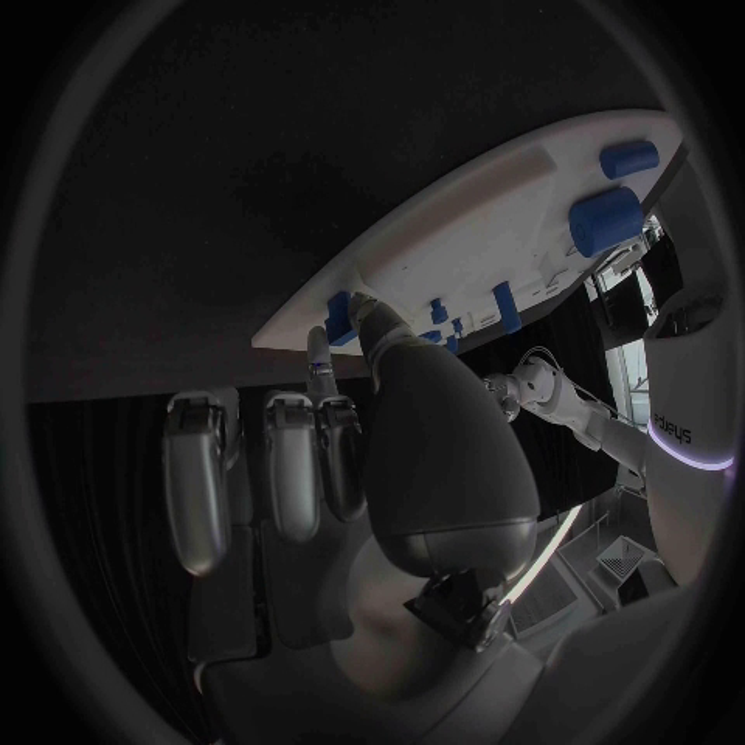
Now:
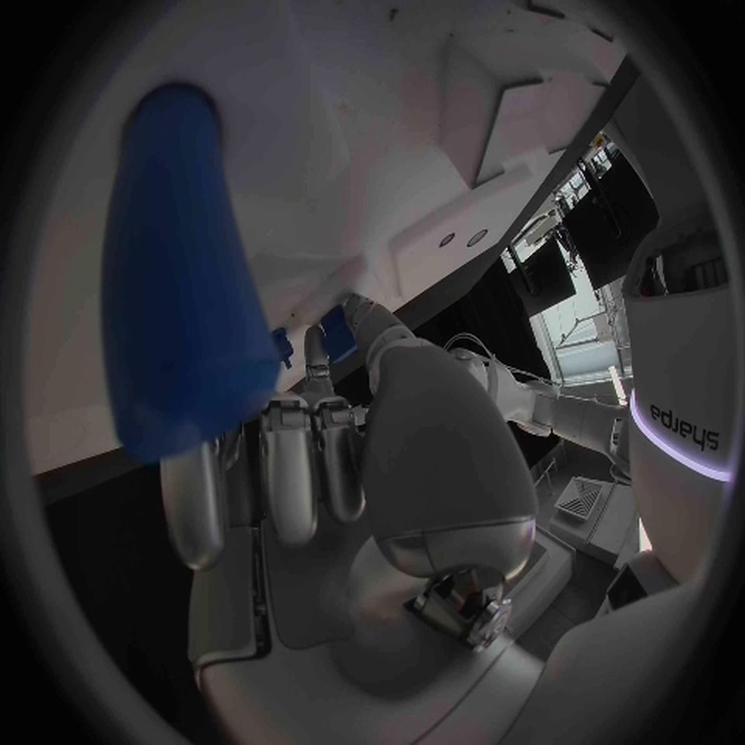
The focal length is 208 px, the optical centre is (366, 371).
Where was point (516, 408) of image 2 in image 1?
[572, 417]
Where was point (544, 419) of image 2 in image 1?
[594, 434]
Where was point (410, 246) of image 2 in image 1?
[520, 293]
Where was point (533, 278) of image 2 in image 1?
[612, 311]
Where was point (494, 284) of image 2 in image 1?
[575, 310]
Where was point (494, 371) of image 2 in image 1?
[559, 382]
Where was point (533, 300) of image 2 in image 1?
[611, 333]
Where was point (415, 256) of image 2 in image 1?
[520, 296]
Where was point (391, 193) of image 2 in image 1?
[519, 279]
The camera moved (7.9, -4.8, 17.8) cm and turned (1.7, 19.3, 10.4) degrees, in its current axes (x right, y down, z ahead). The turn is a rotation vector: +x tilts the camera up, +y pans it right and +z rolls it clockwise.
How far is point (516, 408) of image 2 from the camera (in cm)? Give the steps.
Match in image 1: (572, 417)
Lens distortion: too large to triangulate
Depth by eye ≈ 40.4 cm
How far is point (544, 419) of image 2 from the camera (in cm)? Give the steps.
Match in image 1: (594, 434)
Lens distortion: too large to triangulate
Depth by eye ≈ 40.0 cm
